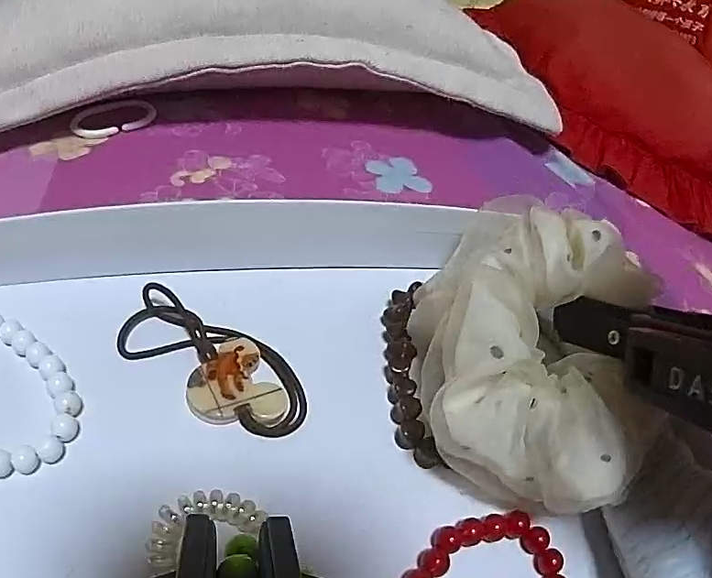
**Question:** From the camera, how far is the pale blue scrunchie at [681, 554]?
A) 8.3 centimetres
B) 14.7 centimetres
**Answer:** B

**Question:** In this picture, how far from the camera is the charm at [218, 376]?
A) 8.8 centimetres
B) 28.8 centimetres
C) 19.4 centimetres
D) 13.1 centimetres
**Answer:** C

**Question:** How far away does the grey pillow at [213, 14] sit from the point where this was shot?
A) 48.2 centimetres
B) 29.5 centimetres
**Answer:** B

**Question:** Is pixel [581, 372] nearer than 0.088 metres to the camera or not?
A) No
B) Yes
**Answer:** A

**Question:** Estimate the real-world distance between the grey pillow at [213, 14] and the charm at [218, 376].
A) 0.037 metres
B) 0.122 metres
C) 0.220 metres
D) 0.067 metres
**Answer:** C

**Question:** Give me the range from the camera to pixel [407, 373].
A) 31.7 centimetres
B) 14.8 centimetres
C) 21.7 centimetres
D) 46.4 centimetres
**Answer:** C

